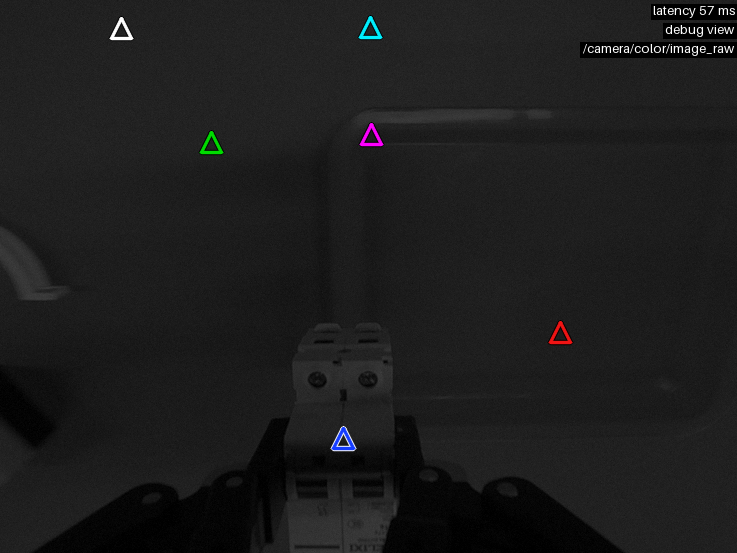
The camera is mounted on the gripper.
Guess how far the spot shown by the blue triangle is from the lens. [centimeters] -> 14.1 cm
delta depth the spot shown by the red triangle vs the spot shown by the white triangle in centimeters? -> 7.9 cm
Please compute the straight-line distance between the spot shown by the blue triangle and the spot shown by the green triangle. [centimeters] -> 25.6 cm
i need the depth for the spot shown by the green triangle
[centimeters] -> 32.0 cm
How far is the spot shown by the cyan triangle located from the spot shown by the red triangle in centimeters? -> 27.8 cm
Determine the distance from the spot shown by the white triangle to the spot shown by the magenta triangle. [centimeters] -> 18.1 cm
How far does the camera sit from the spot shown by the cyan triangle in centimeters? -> 29.8 cm
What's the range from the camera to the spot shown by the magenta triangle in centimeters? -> 30.5 cm
